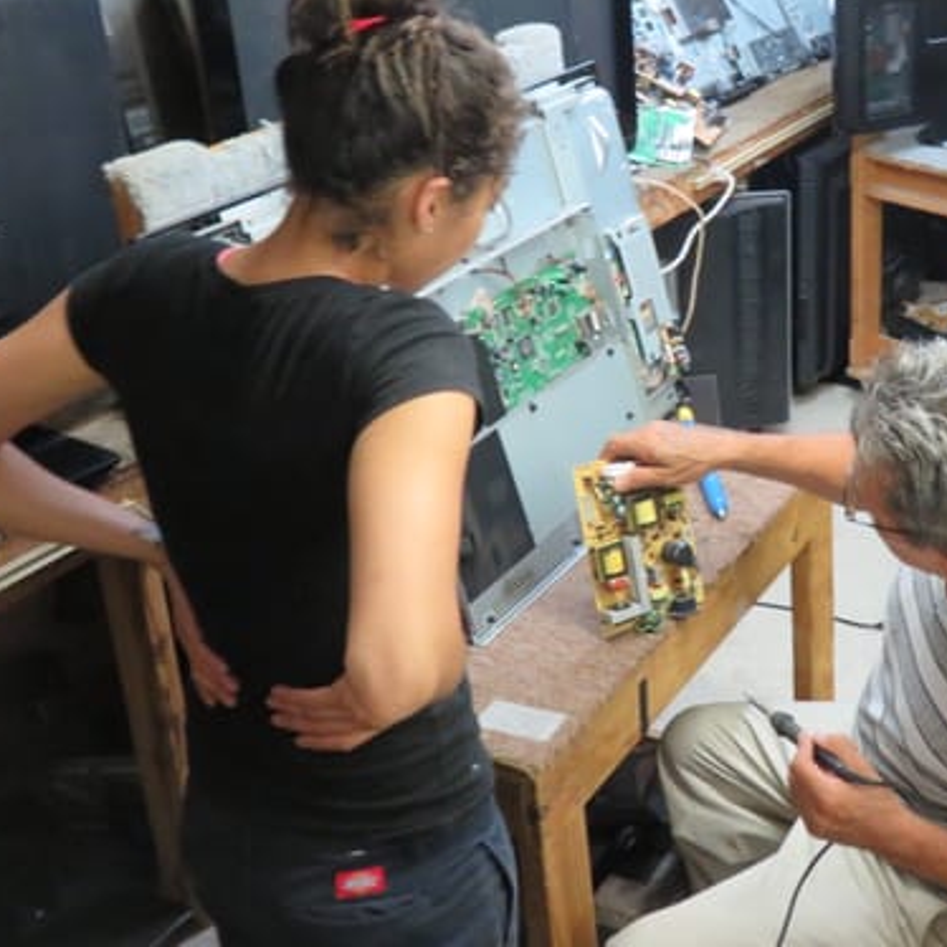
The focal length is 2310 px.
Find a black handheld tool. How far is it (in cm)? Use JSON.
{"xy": [819, 753], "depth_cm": 248.3}
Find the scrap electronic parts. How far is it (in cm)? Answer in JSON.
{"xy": [636, 550], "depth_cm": 254.1}
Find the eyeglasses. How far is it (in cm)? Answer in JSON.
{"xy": [864, 515], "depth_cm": 236.2}
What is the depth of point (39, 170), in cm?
269.0
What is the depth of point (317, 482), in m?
1.98
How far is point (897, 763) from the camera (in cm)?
249.0
